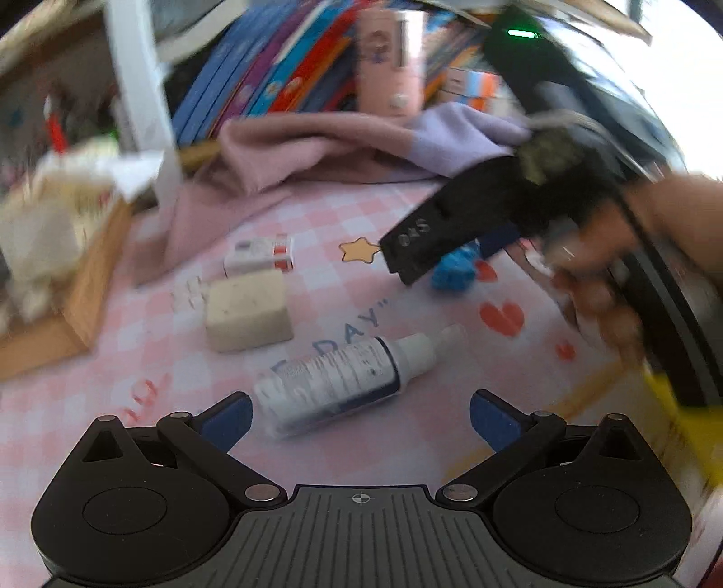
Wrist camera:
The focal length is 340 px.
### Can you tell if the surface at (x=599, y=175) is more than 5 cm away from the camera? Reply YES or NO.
YES

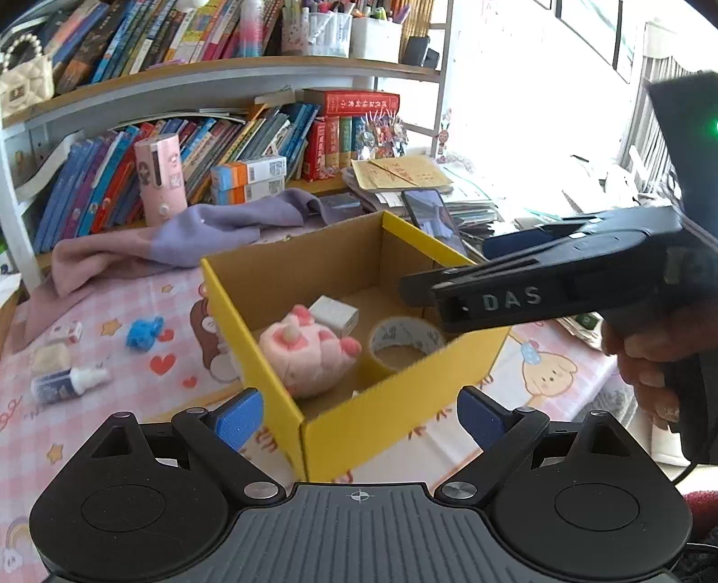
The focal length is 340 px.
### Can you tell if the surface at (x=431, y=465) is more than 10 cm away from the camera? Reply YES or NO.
YES

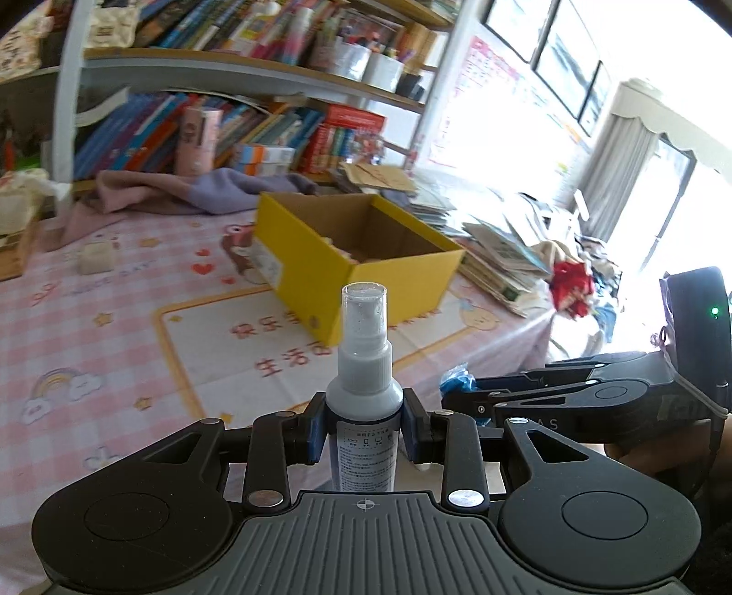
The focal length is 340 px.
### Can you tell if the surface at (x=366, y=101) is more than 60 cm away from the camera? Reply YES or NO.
YES

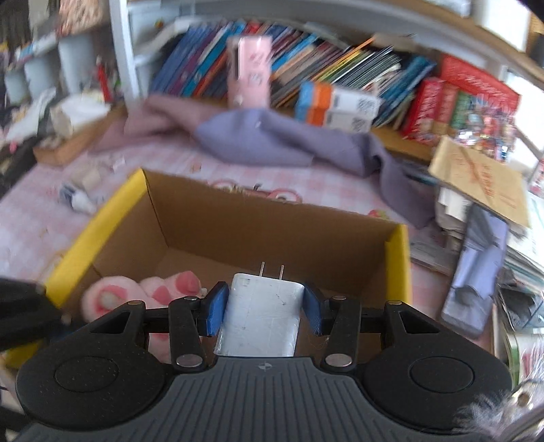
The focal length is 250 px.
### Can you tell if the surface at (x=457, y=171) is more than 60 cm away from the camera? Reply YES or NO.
NO

